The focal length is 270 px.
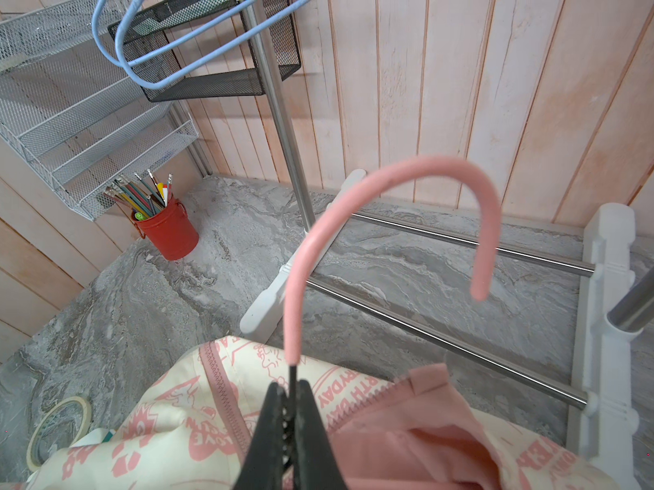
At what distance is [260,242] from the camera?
0.57 meters

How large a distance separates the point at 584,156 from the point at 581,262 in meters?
0.14

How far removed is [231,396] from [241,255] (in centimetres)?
36.8

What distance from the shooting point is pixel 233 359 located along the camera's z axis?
0.23 metres

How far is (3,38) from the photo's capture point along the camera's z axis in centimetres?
36.4

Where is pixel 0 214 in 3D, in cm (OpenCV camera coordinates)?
(-63.6, -5.5, 45.0)

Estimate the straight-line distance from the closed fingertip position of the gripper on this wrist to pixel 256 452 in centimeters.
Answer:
3.2

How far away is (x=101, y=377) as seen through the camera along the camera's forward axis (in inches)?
16.61

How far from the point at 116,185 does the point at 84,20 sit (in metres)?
0.30

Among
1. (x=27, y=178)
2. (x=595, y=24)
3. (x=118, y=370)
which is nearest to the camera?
(x=595, y=24)

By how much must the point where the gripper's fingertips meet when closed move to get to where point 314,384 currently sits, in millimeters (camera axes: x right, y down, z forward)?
(1, 54, 125)

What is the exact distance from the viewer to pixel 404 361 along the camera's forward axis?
1.206ft

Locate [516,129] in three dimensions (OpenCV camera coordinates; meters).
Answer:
(0.270, -0.157, 0.438)

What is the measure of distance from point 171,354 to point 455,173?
492 mm

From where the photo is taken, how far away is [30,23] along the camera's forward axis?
1.282ft

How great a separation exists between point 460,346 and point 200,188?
0.72m

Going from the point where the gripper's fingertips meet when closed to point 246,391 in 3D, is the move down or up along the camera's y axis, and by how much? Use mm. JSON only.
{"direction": "down", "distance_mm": 61}

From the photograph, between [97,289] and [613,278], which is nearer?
[613,278]

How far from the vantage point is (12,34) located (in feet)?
1.22

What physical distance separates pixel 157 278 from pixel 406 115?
579 millimetres

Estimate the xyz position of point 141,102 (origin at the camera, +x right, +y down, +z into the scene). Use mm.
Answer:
(-437, -312, 585)

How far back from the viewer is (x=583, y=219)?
1.555 ft

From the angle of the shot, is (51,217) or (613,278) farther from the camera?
(51,217)

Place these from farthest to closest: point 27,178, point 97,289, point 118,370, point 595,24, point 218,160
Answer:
point 218,160
point 97,289
point 27,178
point 118,370
point 595,24

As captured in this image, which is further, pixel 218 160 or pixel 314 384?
pixel 218 160

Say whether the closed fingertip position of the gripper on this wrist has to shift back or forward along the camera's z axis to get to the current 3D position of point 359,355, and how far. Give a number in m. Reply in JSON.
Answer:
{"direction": "forward", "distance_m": 0.288}

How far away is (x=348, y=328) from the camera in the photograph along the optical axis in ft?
1.35
